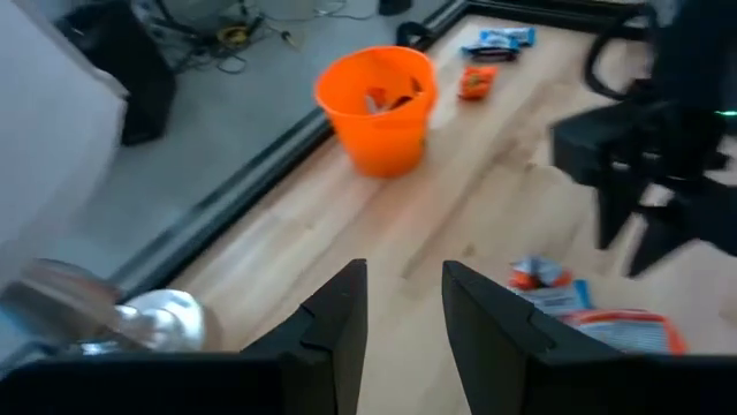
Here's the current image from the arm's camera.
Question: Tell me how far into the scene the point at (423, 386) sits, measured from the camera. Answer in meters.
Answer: About 0.335 meters.

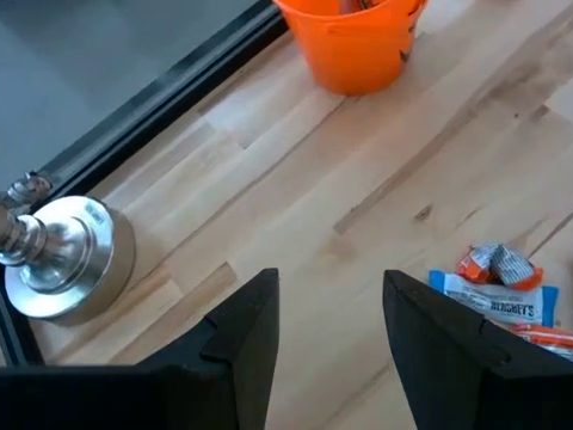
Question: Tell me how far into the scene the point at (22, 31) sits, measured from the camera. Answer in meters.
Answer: About 2.202 meters.

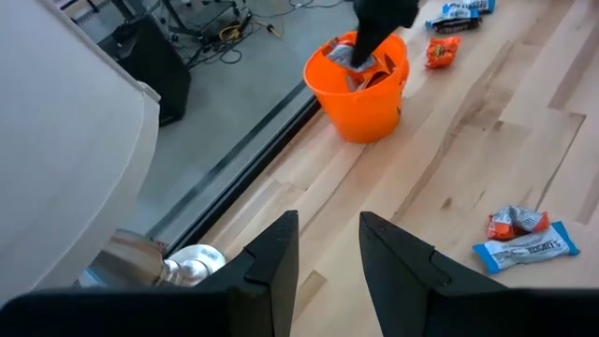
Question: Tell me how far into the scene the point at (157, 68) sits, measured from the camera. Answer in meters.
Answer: About 2.158 meters.

